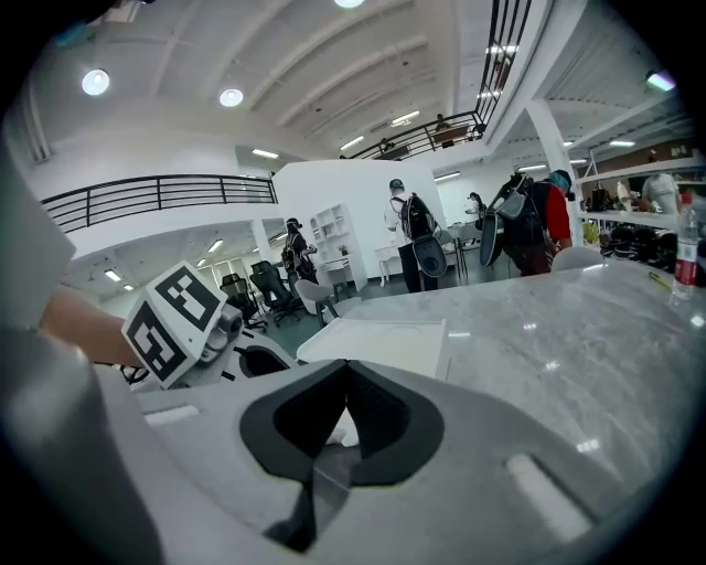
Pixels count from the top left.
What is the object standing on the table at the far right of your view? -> It is a clear plastic bottle with a red label.
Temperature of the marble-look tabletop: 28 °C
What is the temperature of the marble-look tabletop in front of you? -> The marble-look tabletop is at 28 °C.
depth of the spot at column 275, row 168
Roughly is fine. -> Approx. 5.4 metres.
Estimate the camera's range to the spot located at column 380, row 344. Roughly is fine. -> Approx. 0.3 metres.
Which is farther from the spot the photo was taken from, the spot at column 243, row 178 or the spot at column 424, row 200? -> The spot at column 243, row 178.
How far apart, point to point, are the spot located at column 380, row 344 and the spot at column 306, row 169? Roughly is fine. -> Approx. 4.5 metres.
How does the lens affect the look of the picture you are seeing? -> Fisheye distortion with dark corners
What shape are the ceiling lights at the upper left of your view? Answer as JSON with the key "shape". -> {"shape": "round"}
